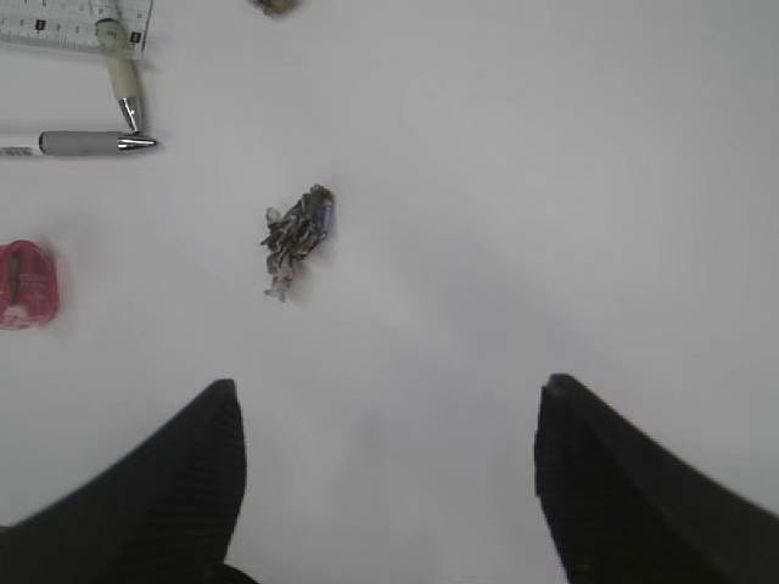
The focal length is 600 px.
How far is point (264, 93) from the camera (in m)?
0.291
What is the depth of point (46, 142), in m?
0.292
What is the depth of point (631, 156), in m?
0.268
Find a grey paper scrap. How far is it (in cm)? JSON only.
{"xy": [296, 235], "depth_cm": 27.0}
